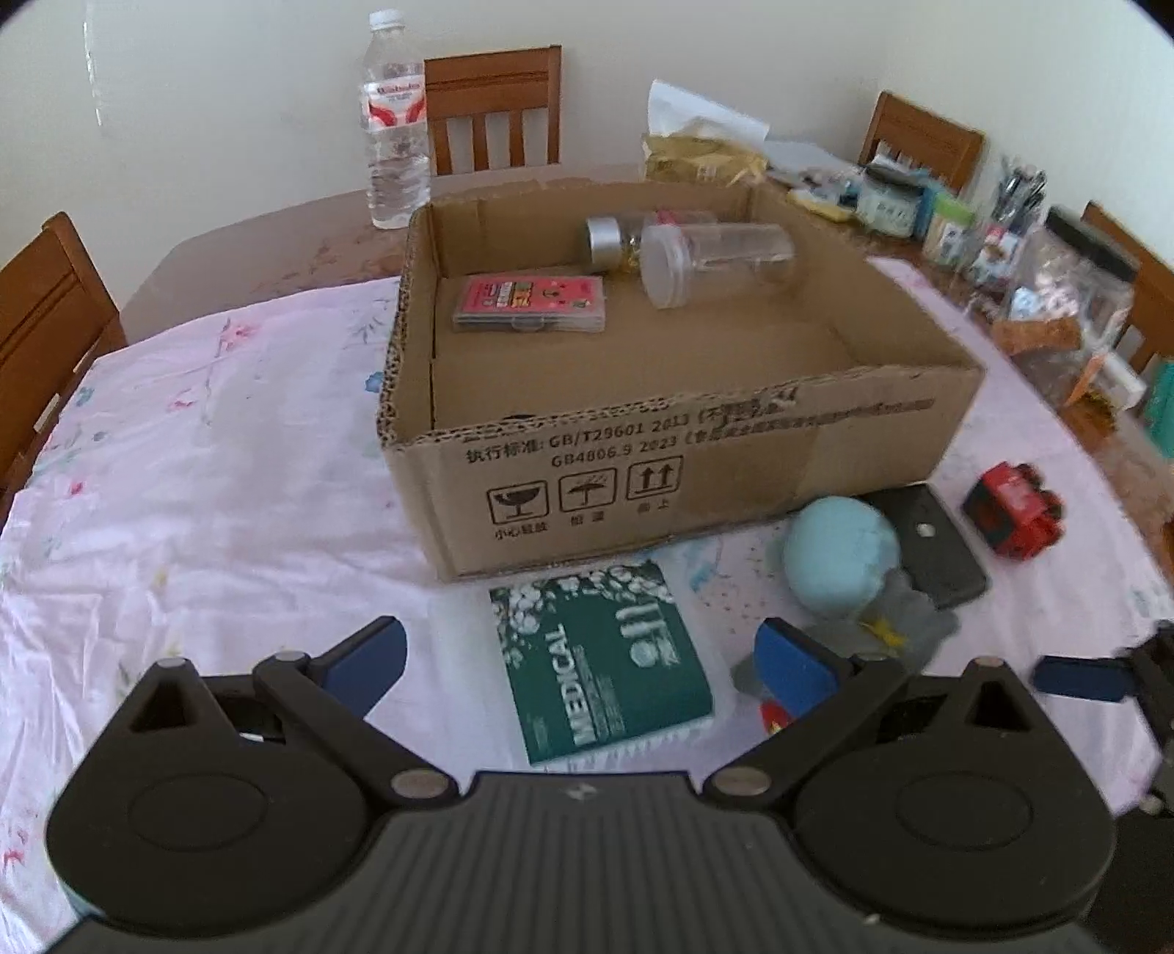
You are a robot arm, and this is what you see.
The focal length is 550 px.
**Question:** If I'm looking through this camera, how far away is the cardboard box at (548, 445)? Give it in inches. Just the number.
**Answer:** 6.5

**Question:** I need the width of the green label at (601, 660). Give it in inches. Just the number.
**Answer:** 2.1

**Question:** How far are the cardboard box at (548, 445) and the green label at (601, 660) from each other? Give it in inches. Just the number.
**Answer:** 2.6

